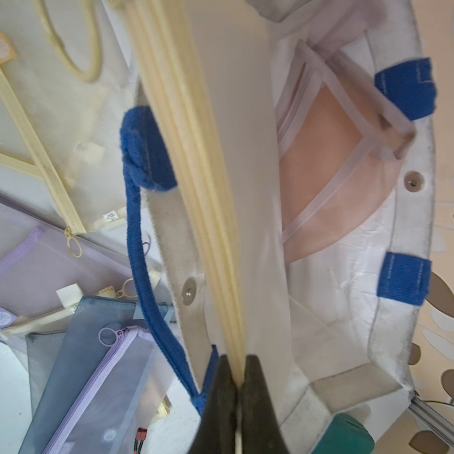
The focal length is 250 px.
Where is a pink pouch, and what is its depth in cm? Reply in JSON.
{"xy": [345, 133], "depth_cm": 19.6}
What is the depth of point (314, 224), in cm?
27.1
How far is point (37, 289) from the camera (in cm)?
29.9
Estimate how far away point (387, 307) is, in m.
0.223
